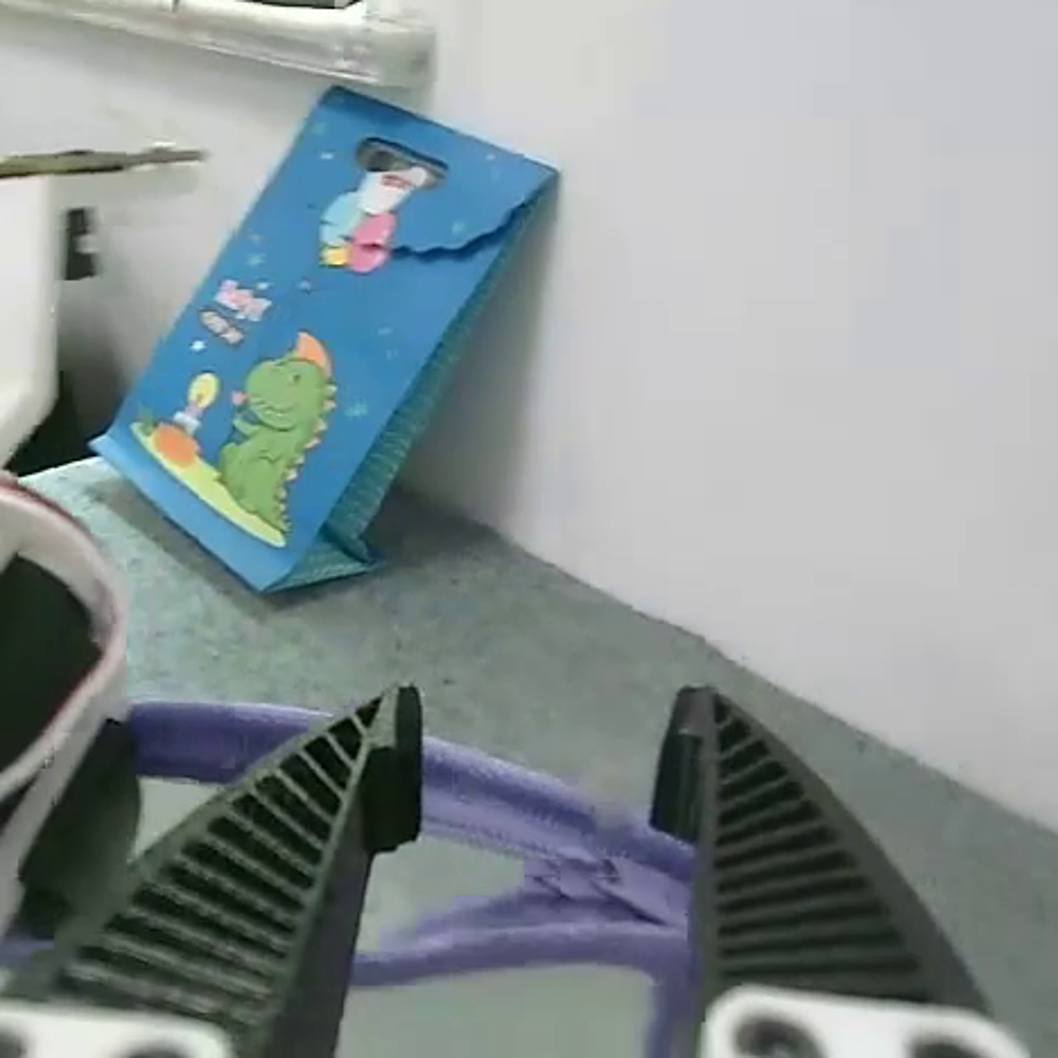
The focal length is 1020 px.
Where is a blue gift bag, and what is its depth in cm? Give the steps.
Position in the image: (333, 337)
Edges: (208, 551), (425, 118)
Size in the image = √((425 − 208)² + (551 − 118)²) = 484 px
Physical size ≈ 28.7 cm
Distance = focal length × physical size / size in the image = 1020 × 28.7 / 484 = 60.5 cm
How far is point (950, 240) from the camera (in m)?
0.416
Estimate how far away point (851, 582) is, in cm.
47.8
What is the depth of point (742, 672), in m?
0.513
